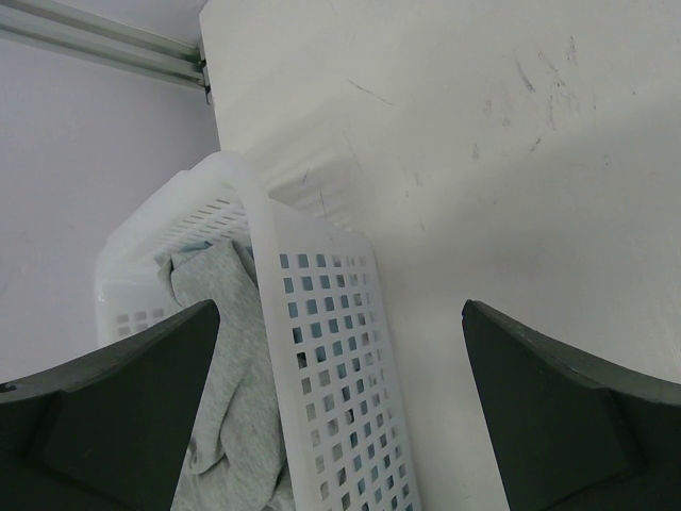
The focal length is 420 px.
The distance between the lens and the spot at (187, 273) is 261mm.
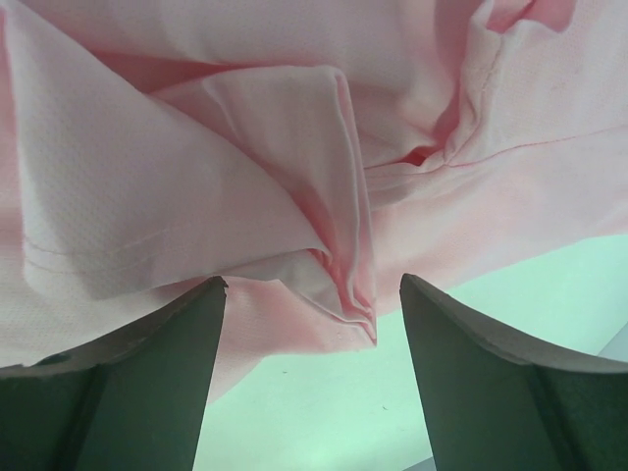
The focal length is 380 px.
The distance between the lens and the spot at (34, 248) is 95mm.
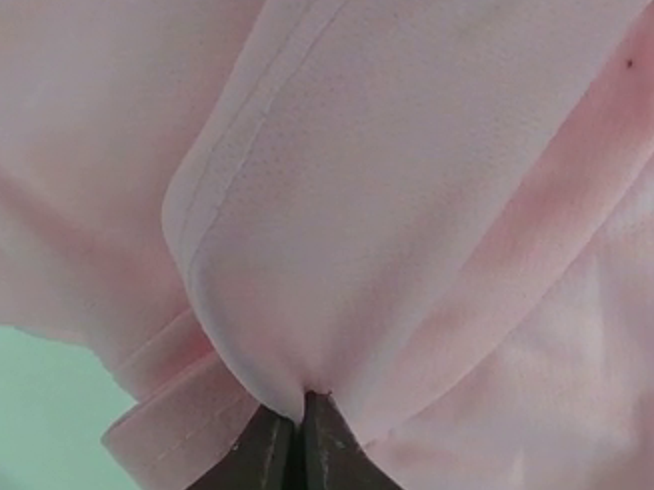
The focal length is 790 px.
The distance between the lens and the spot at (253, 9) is 166mm.
